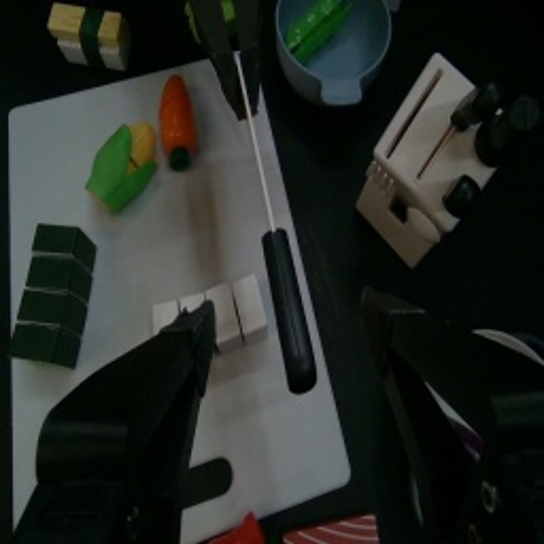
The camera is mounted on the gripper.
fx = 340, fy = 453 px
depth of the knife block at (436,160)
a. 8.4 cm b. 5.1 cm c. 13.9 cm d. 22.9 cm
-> d. 22.9 cm
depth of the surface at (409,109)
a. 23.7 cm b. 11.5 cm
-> a. 23.7 cm
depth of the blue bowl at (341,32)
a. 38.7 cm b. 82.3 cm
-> a. 38.7 cm
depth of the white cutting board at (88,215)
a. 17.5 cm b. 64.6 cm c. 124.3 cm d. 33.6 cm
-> d. 33.6 cm
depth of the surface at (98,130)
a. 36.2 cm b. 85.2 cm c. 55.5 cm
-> a. 36.2 cm
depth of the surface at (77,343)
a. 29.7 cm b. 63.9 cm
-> a. 29.7 cm
